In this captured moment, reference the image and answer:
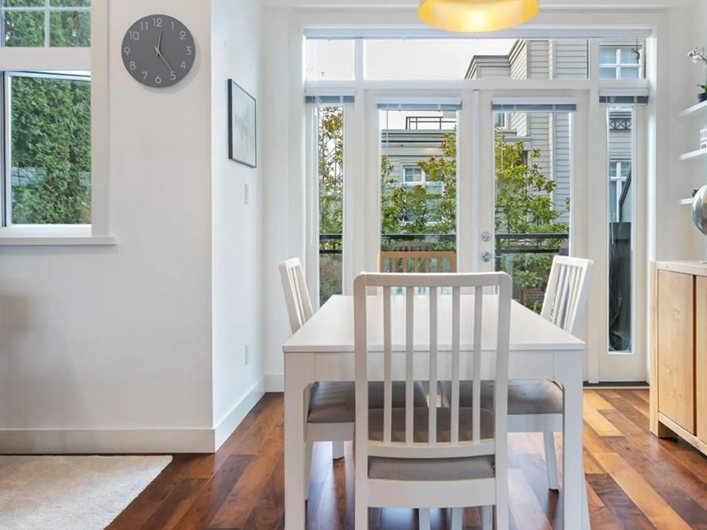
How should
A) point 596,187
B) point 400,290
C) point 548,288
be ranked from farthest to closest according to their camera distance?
point 596,187 → point 400,290 → point 548,288

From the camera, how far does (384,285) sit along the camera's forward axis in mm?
1507

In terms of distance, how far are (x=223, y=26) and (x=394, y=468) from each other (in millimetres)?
2549

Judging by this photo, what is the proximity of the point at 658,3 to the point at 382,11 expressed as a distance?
1.82m

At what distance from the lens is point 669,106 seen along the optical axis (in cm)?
406

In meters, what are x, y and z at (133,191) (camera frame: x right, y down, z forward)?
(-1.04, -0.36, 3.16)

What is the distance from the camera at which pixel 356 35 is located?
4.32m

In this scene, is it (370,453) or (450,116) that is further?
(450,116)

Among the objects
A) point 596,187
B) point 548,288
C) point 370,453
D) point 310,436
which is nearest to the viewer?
point 370,453

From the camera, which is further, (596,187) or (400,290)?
(596,187)

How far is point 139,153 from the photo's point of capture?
3.14m

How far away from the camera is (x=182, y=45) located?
3.09m

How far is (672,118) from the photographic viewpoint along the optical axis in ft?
13.3

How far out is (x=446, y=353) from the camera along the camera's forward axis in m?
1.94

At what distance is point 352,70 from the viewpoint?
4350mm

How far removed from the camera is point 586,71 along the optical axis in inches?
166

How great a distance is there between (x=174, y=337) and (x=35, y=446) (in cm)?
84

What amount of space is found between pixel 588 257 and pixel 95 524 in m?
3.33

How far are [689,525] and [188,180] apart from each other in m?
2.57

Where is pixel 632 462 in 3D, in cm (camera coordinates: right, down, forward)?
(129, 91, 281)

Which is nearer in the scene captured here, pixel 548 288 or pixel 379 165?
pixel 548 288

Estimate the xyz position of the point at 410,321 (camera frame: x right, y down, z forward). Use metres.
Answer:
(0.15, 0.14, 1.57)

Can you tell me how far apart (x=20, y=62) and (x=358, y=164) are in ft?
6.56
